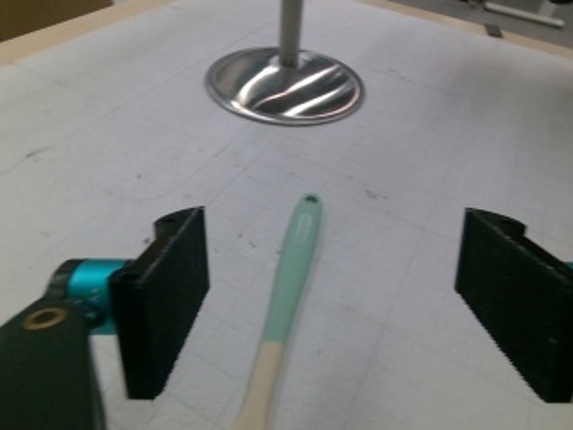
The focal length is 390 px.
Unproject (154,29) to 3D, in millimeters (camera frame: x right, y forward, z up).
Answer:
(-144, 427, 203)

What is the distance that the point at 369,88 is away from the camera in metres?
0.373

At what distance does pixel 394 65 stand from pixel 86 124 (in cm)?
30.7

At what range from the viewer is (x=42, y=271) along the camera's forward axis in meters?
0.204

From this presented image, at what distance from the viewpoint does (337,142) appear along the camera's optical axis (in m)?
0.305

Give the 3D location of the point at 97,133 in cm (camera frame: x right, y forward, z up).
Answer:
(-13.9, 28.9, 6.0)

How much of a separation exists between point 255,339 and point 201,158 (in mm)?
143

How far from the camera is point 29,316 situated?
62 millimetres

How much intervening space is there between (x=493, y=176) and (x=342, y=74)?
172 mm

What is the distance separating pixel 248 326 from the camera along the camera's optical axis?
192 millimetres

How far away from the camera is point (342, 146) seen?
302 millimetres

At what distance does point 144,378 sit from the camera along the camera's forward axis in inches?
2.74

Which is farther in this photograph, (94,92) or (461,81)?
(461,81)

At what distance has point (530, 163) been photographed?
0.306 m

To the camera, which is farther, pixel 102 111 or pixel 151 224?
pixel 102 111

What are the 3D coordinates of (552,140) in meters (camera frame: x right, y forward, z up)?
(0.234, 0.335, 0.066)

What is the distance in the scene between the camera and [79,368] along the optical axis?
5.2cm

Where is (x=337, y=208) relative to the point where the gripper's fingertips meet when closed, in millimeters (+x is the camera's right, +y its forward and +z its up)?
(21, 140, 12)

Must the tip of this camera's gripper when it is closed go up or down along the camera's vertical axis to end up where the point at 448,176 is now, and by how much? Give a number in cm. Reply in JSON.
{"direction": "up", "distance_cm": 3.6}

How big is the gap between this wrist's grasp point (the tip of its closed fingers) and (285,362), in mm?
91

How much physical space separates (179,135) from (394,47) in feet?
0.953

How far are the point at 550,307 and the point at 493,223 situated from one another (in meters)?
0.025

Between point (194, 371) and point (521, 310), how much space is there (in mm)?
140

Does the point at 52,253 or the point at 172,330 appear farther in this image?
the point at 52,253

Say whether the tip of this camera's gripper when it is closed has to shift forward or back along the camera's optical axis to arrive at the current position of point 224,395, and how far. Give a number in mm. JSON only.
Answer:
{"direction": "forward", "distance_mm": 55}

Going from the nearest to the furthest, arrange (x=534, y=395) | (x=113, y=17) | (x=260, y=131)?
(x=534, y=395), (x=260, y=131), (x=113, y=17)

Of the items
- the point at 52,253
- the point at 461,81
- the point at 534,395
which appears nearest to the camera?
the point at 534,395
